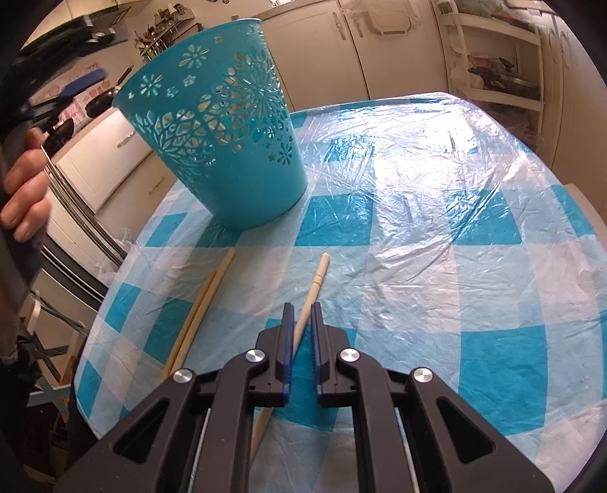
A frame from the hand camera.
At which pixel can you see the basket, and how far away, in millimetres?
(235, 159), 148 mm
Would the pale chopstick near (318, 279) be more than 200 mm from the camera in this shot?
Nope.
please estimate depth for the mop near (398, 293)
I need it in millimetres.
This photo doesn't show any mop.
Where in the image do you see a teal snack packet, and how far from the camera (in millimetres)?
I don't see any teal snack packet in this image.
